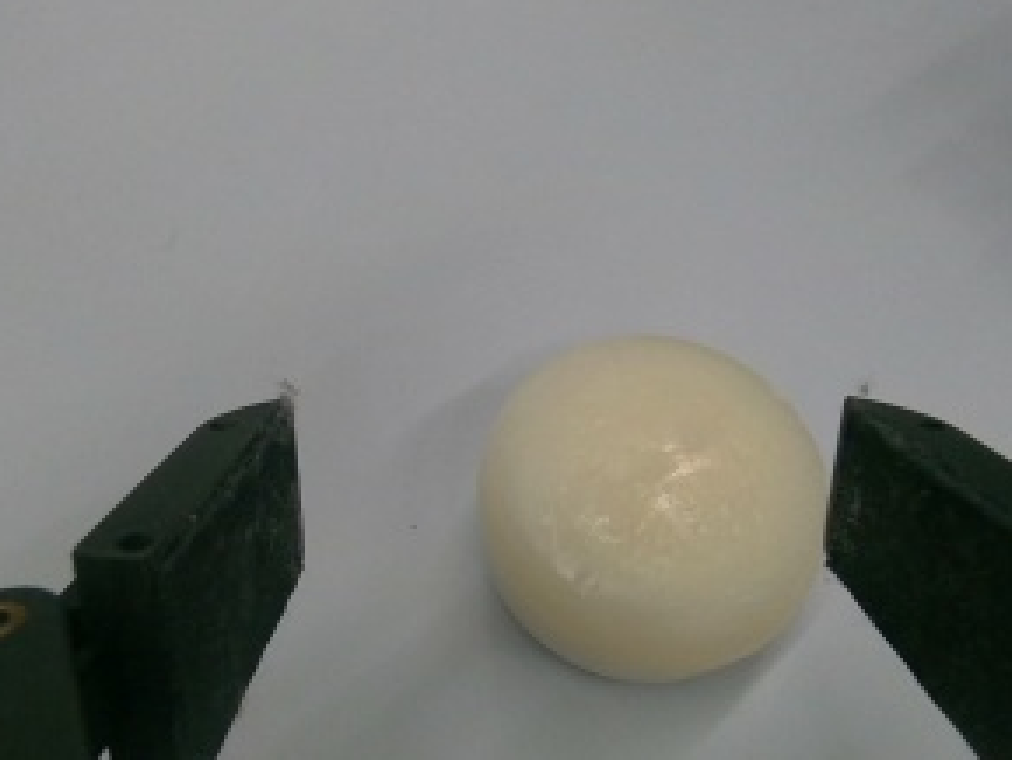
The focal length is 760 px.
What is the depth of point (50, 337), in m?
0.19
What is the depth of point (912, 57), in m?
0.28
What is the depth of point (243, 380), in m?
0.19
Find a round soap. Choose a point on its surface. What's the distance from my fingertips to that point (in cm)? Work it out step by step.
Where the fingertips would meet: at (551, 453), depth: about 11.4 cm
Round soap: at (653, 474), depth: about 13.8 cm
Ahead = object depth - fingertip depth = 13.8 - 11.4 = 2.4 cm
Right of the fingertips: about 2.1 cm
Down from the fingertips: about 0.5 cm
Straight-line distance = sqrt(ahead^2 + right^2 + down^2) = sqrt(2.4^2 + 2.1^2 + 0.5^2) = 3.2 cm
